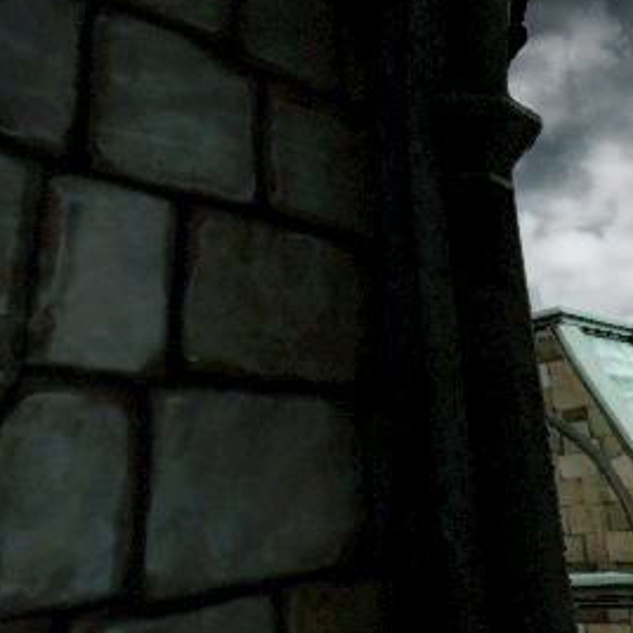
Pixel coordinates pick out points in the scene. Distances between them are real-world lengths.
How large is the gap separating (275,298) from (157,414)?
0.30 m

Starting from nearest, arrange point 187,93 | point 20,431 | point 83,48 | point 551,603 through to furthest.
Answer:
point 20,431 → point 83,48 → point 187,93 → point 551,603

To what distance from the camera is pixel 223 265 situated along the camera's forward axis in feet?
4.41

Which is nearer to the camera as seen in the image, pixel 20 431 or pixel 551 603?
pixel 20 431

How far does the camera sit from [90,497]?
1.14 meters

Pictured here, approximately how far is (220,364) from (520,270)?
0.73 metres

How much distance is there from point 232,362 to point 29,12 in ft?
2.05

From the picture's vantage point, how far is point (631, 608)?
13.0 meters

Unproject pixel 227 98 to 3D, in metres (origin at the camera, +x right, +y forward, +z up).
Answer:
(-0.16, 1.42, 0.41)

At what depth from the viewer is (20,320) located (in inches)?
43.6

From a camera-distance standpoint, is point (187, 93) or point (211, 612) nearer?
point (211, 612)

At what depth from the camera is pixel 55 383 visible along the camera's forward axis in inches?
44.2

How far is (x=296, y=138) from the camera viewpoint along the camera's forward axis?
1.52 metres

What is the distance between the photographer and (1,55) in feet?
3.72

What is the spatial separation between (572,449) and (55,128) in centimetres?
1402

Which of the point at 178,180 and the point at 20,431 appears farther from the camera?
the point at 178,180

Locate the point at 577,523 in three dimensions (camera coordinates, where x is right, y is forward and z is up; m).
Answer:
(4.69, 13.80, -3.57)

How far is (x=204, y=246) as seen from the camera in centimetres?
132

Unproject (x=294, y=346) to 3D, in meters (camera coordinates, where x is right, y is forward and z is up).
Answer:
(-0.03, 1.44, -0.04)

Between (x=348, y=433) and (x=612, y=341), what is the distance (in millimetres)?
15018

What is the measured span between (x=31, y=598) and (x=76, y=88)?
69cm

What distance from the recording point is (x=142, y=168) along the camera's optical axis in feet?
4.14

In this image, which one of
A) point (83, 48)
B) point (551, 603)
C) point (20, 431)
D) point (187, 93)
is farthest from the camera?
point (551, 603)
